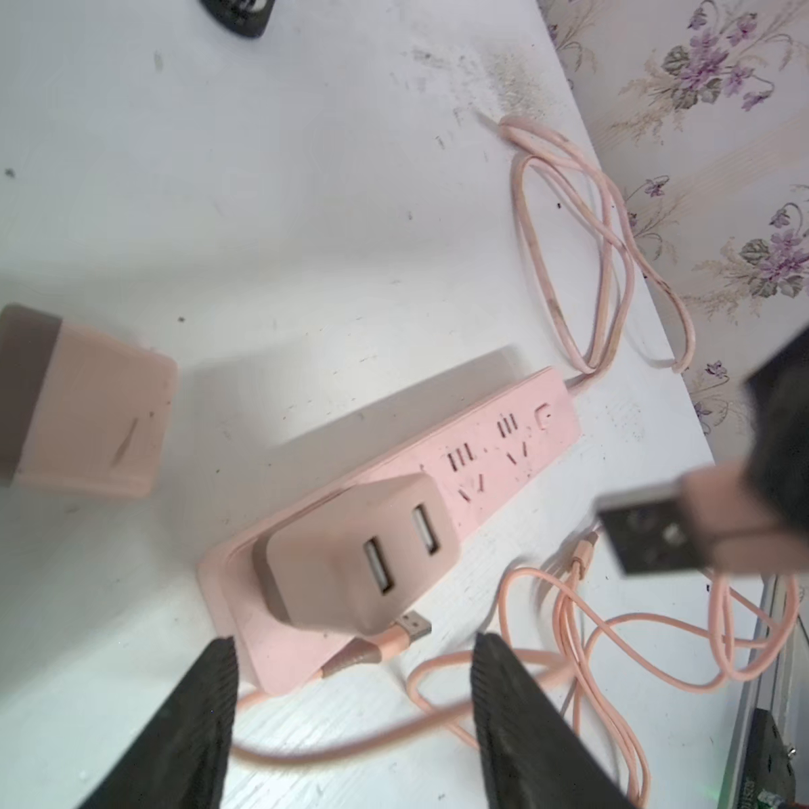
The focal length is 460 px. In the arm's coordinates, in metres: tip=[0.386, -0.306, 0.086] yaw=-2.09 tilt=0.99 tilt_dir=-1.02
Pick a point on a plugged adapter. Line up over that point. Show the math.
Plugged adapter: at (346, 565)
Going straight down, the gripper lands at: (260, 637)
Offset right in the image: about 0.000 m
Offset up in the image: about 0.017 m
Image right, in the arm's axes = (cos(yaw), sin(yaw)) = (cos(-2.09), sin(-2.09)) = (-0.496, -0.868)
Image up, in the arm's axes = (-sin(yaw), cos(yaw)) = (0.868, -0.496)
Move = offset right * image right + offset up * image up = 0.000 * (-0.496, -0.868) + 0.017 * (0.868, -0.496) = (0.015, -0.008) m
Goal = tip + move = (0.386, -0.306) + (0.015, -0.008) = (0.401, -0.314) m
Distance to move = sqrt(0.015^2 + (-0.008)^2) = 0.017 m
Already lined up (within 0.02 m)? 0.017 < 0.02, so yes
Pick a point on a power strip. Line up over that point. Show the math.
Power strip: at (499, 441)
Going straight down, the gripper lands at: (260, 637)
Offset right in the image: about 0.120 m
Offset up in the image: about 0.073 m
Image right, in the arm's axes = (cos(yaw), sin(yaw)) = (cos(-2.09), sin(-2.09)) = (-0.496, -0.868)
Image up, in the arm's axes = (-sin(yaw), cos(yaw)) = (0.868, -0.496)
Move = offset right * image right + offset up * image up = 0.120 * (-0.496, -0.868) + 0.073 * (0.868, -0.496) = (0.004, -0.140) m
Goal = tip + move = (0.386, -0.306) + (0.004, -0.140) = (0.390, -0.446) m
Distance to move = sqrt(0.004^2 + (-0.140)^2) = 0.140 m
Already lined up (within 0.02 m)? 0.140 >= 0.02, so no
